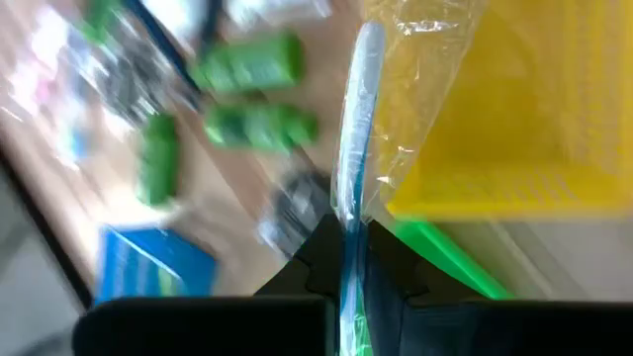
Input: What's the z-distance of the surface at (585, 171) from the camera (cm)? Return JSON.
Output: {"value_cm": 17.4}
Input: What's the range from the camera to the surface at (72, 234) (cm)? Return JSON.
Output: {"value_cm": 45.0}
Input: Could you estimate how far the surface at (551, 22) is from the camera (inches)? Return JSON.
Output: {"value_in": 7.0}
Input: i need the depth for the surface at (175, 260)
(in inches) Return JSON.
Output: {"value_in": 12.1}
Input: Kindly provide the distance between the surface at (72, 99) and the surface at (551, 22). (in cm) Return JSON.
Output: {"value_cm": 48.3}
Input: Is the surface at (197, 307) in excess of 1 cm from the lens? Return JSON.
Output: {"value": true}
